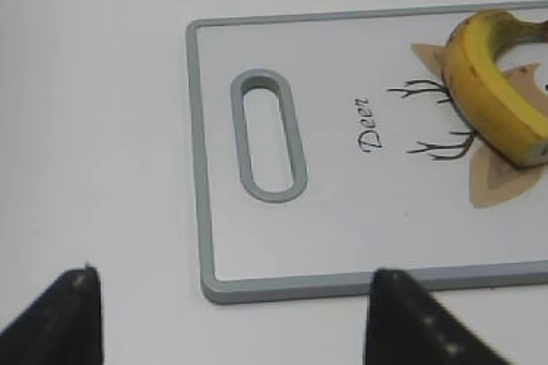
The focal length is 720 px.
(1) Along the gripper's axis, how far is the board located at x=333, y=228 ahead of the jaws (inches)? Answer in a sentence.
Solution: Depth-wise, along the approach, the board located at x=333, y=228 lies in front of the fingers by 10.5in.
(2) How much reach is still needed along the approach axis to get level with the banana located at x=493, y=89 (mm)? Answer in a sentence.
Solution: To be level with the banana located at x=493, y=89, the gripper must still advance 322mm.
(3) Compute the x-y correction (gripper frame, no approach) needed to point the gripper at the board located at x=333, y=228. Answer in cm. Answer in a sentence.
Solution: In gripper coordinates, pointing the fingers straight at the board located at x=333, y=228 calls for a shift of 6.2cm right and 12.4cm down.
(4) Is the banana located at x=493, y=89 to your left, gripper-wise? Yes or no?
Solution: No.
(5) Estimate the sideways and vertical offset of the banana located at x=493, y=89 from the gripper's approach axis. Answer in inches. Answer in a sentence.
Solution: Aligning the claw with the banana located at x=493, y=89 in gripper coordinates takes 6.4in right and 2.3in down.
